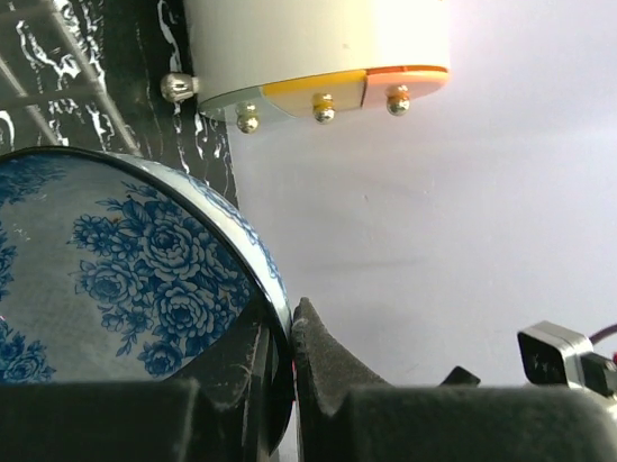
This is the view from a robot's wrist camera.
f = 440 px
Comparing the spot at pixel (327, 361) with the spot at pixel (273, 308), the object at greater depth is the spot at pixel (273, 308).
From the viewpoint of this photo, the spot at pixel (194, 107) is 18 inches away.
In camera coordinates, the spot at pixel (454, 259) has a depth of 23 inches.
